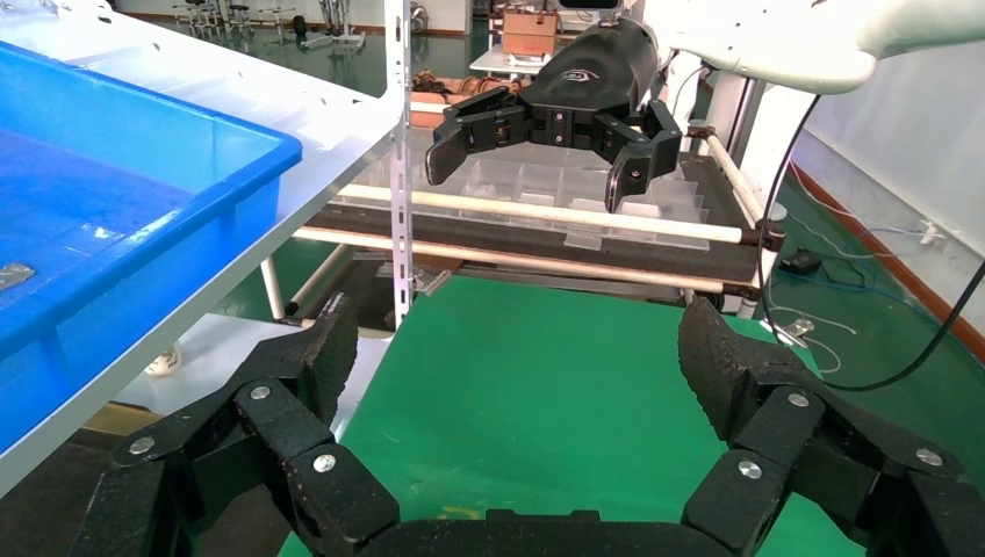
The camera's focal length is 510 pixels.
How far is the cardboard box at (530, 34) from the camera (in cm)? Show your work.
Real size ≈ 30.6 cm
Endpoints: (503, 33), (555, 35)
Apparent size = √((555 - 503)² + (35 - 33)²) = 52 px
Depth = focal length · real size / apparent size = 510 · 30.6 / 52 = 300.1 cm
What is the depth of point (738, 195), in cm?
112.9
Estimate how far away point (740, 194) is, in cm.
110.2
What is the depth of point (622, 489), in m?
0.522
